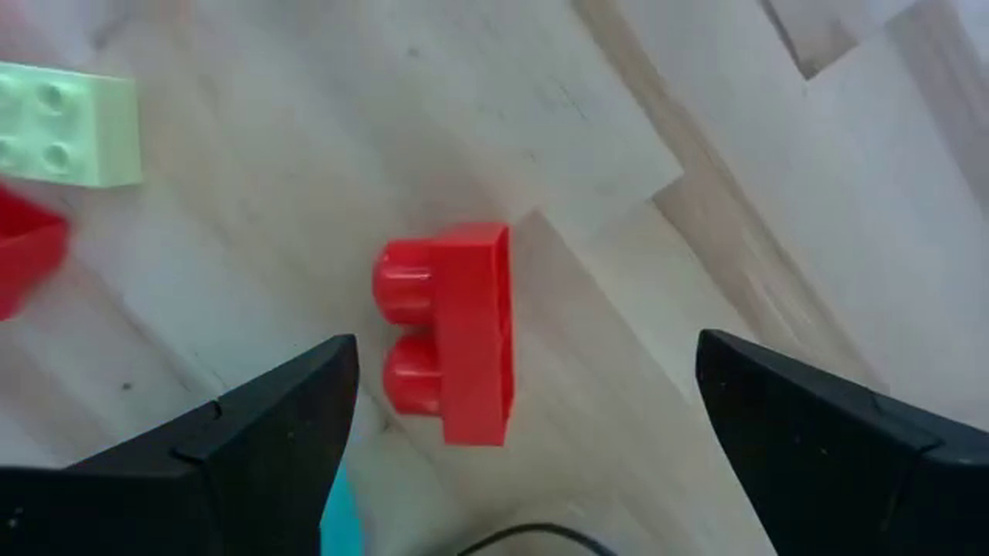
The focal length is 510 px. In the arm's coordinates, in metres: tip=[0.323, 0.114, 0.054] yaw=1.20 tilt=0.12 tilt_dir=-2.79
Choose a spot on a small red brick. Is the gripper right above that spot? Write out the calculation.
Small red brick: at (450, 334)
Where the gripper would land: (539, 282)
Error right in the image ≈ -0.025 m
Error up in the image ≈ -0.007 m
Image right, in the arm's axes = (cos(yaw), sin(yaw)) = (cos(1.20), sin(1.20)) = (0.362, 0.932)
Image up, in the arm's axes = (-sin(yaw), cos(yaw)) = (-0.932, 0.362)
Move = error right · image right + error up · image up = -0.025 · (0.362, 0.932) + (-0.007) · (-0.932, 0.362) = (-0.003, -0.026) m
Target = tip + move = (0.323, 0.114) + (-0.003, -0.026) = (0.320, 0.088) m
Distance to move = √((-0.003)² + (-0.026)²) = 0.026 m
Lined up (within 0.02 m)? 0.026 ≥ 0.02, so no
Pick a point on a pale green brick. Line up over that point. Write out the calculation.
Pale green brick: at (65, 127)
Where the gripper would land: (539, 282)
Error right in the image ≈ -0.134 m
Error up in the image ≈ 0.050 m
Image right, in the arm's axes = (cos(yaw), sin(yaw)) = (cos(1.20), sin(1.20)) = (0.362, 0.932)
Image up, in the arm's axes = (-sin(yaw), cos(yaw)) = (-0.932, 0.362)
Move = error right · image right + error up · image up = -0.134 · (0.362, 0.932) + 0.050 · (-0.932, 0.362) = (-0.095, -0.107) m
Target = tip + move = (0.323, 0.114) + (-0.095, -0.107) = (0.228, 0.007) m
Distance to move = √((-0.095)² + (-0.107)²) = 0.143 m
Already lined up (within 0.02 m)? 0.143 ≥ 0.02, so no
